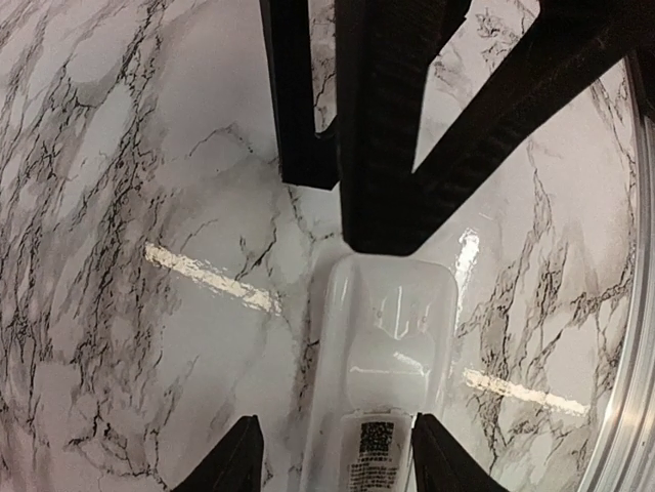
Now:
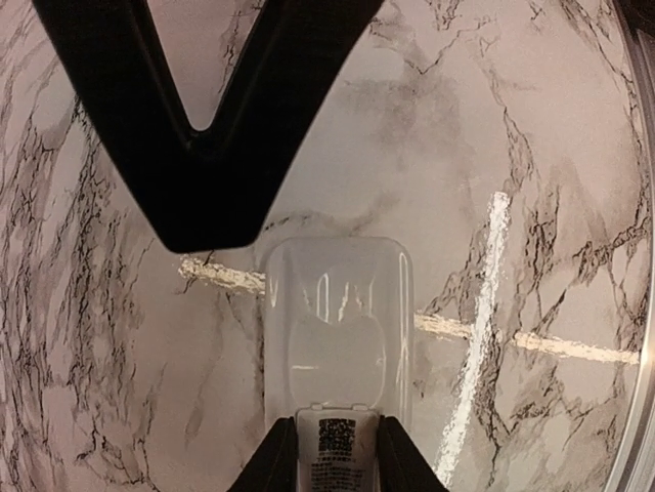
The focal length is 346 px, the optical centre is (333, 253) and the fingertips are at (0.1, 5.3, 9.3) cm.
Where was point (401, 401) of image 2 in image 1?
[438, 408]
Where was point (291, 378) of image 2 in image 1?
[348, 382]
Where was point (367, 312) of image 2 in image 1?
[424, 329]
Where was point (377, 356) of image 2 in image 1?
[426, 367]
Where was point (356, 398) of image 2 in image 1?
[403, 403]
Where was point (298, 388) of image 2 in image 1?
[355, 391]
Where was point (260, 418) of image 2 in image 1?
[294, 417]
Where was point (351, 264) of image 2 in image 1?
[415, 286]
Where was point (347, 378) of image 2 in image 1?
[400, 385]
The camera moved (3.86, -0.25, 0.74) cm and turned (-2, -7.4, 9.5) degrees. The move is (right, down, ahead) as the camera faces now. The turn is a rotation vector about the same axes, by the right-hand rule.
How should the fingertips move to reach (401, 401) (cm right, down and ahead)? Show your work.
In image 1: (438, 408)
Lens distortion: too large to triangulate
Depth by eye ~ 9.7 cm
Right of the camera ~ 2.1 cm
Down from the camera ~ 4.5 cm
Offset = (right, down, depth) - fingertips = (2.1, 4.5, 9.7) - (0.1, 5.3, 9.3) = (2.0, -0.8, 0.4) cm
Between the fingers? maybe
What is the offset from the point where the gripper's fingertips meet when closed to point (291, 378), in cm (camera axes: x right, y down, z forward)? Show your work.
In image 1: (348, 382)
Lens distortion: small
With the camera's turn undone = (348, 382) rotated by (2, 7.4, -9.5) degrees = (413, 363)
Parallax in x = 413 - 291 = 122 px
Pixels from centre = 413 - 333 = 80 px
Depth = (focal length * move right - pixels from centre * move ahead) / parallax = (346 * 3.86 - 80 * 0.74) / 122 = (1335.56 - 59.2) / 122 = 1276.36 / 122 = 10.5 cm
Right of the camera ~ -1.4 cm
Down from the camera ~ 4.0 cm
Offset = (right, down, depth) - fingertips = (-1.4, 4.0, 10.5) - (0.1, 5.3, 9.3) = (-1.5, -1.3, 1.2) cm
Between the fingers? no
